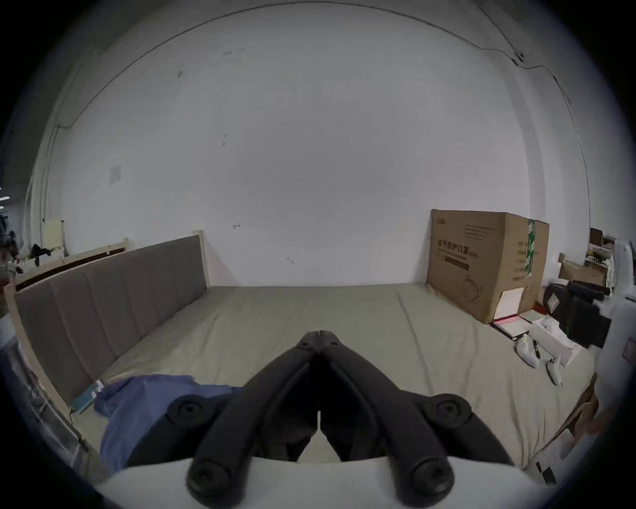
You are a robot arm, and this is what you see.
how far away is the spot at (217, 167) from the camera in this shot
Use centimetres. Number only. 100.9
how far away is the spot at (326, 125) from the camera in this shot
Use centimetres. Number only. 96.3
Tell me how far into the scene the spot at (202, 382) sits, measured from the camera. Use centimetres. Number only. 38.9
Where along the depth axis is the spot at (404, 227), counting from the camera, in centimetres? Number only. 110.4
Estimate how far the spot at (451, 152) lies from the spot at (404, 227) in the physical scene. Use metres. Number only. 0.684
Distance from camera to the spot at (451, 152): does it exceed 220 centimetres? Nope
